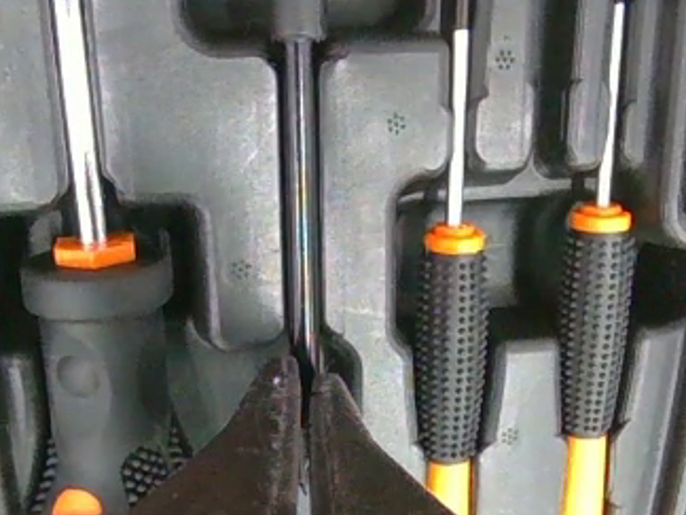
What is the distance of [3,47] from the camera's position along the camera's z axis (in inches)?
4.84

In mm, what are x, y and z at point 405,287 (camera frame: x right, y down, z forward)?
(12, 6, 157)

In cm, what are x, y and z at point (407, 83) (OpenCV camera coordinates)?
(1.1, -2.9, 14.0)

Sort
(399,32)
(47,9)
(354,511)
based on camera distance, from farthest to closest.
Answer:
(399,32)
(47,9)
(354,511)

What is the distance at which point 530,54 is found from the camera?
0.472ft

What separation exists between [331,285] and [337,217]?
1.2 cm

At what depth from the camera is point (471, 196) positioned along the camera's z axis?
15.4 centimetres

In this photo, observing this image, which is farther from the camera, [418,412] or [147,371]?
[418,412]

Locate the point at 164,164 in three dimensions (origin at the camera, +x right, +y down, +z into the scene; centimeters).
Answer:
(-2.9, -1.5, 13.3)

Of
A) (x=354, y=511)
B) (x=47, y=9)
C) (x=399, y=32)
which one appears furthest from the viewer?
(x=399, y=32)

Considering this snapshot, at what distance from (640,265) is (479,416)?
0.146 feet

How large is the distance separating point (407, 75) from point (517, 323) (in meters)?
0.06

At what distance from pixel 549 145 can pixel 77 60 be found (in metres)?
0.08

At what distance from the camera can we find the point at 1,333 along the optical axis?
13.3 cm

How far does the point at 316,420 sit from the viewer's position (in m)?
0.12

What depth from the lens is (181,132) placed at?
0.434 feet

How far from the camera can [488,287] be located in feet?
0.54

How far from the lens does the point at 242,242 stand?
0.457 ft

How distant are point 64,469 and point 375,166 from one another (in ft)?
0.24

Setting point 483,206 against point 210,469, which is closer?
point 210,469

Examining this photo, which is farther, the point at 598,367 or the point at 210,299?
the point at 598,367

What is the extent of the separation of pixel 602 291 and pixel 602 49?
1.75 inches

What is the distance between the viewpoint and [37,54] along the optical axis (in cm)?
12.5
